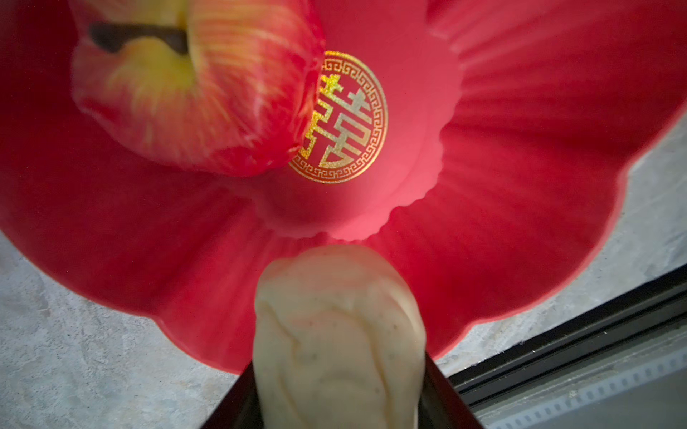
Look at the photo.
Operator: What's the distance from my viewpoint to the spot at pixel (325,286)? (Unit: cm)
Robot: 7.1 centimeters
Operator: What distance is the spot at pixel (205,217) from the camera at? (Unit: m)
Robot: 0.133 meters
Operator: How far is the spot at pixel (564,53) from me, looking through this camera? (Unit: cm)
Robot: 9.6 centimeters
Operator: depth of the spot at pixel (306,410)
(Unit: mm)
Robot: 61 millimeters
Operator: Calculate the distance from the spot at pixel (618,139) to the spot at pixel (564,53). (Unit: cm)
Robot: 3.8 centimeters
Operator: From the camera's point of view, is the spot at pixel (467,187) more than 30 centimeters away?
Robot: no
